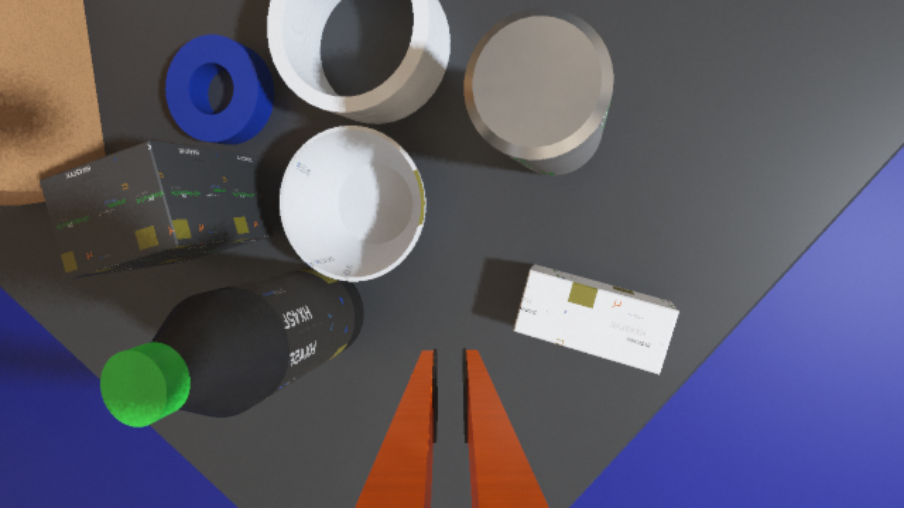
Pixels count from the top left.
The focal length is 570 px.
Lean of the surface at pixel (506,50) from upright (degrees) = 90 deg
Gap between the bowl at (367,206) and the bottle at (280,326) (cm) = 0.7cm
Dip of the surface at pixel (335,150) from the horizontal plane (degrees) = 67 deg
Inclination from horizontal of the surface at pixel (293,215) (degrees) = 75 deg
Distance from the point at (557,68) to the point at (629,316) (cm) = 15.2cm
